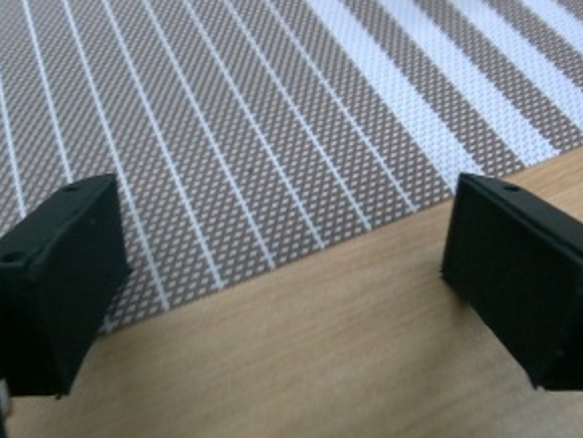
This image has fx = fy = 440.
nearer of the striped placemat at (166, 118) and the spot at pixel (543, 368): the spot at pixel (543, 368)
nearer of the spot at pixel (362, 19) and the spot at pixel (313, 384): the spot at pixel (313, 384)
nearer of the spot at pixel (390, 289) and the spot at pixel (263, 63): the spot at pixel (390, 289)
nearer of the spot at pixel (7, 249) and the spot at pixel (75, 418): the spot at pixel (7, 249)
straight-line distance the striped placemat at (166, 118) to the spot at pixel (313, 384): 0.082 metres
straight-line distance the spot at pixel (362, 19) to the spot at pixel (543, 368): 0.120 metres
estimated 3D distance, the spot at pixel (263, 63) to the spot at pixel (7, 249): 0.096 metres
